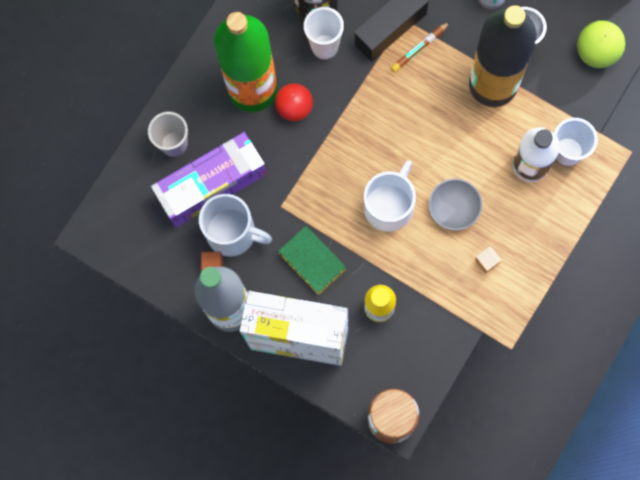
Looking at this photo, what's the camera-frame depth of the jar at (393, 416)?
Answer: roughly 1.98 m
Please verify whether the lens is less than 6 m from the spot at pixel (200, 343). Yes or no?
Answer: yes
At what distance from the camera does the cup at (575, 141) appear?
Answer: roughly 2.19 m
